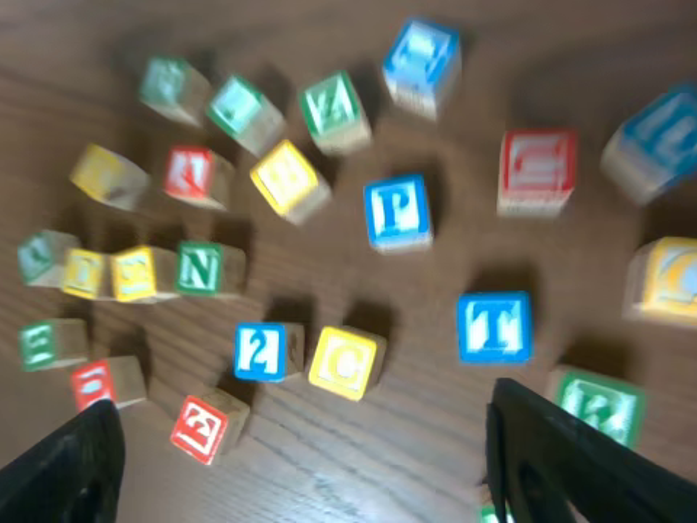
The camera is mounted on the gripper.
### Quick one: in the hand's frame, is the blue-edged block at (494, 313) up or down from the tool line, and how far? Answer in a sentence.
Move the gripper 1.6 inches down.

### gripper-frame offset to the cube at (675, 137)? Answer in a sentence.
It's 6.4 inches right, 1.4 inches up and 5.1 inches forward in the gripper's frame.

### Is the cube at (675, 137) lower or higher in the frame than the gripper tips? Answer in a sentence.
In the frame, the cube at (675, 137) appears higher than the gripper tips.

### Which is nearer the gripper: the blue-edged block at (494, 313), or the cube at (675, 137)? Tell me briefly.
The nearer one: the blue-edged block.

